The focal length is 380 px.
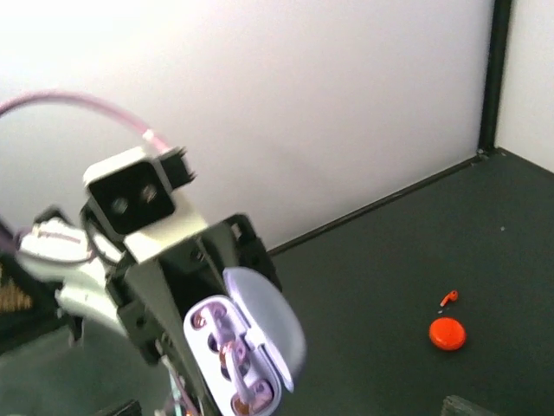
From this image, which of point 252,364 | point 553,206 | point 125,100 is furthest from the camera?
point 553,206

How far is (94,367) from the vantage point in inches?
26.43

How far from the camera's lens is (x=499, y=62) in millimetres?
800

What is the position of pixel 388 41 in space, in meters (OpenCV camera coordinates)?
(0.212, -0.317, 0.709)

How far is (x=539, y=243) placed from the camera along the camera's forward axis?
650 millimetres

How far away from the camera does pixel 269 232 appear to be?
850 mm

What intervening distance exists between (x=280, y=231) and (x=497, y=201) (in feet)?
1.50

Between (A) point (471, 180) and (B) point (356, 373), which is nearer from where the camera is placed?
(B) point (356, 373)

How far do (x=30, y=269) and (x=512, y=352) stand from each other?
657mm

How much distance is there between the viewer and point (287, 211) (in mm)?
837

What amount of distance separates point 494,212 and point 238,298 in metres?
0.72

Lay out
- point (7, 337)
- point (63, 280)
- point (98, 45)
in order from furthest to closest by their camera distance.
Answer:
1. point (7, 337)
2. point (98, 45)
3. point (63, 280)

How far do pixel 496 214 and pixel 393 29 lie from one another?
409mm

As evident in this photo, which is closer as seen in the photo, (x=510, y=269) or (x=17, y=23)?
(x=17, y=23)

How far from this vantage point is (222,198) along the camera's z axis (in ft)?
2.48

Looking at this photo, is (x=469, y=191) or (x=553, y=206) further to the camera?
(x=469, y=191)

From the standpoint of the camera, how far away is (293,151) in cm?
76.0

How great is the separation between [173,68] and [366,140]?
427 millimetres

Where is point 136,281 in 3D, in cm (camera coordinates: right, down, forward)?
(-8.0, 4.2, 21.4)

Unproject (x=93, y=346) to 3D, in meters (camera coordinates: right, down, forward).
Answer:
(-0.348, 0.261, 0.708)

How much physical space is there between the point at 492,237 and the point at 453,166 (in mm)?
266

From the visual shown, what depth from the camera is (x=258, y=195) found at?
2.577 feet

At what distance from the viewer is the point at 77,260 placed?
42.8cm
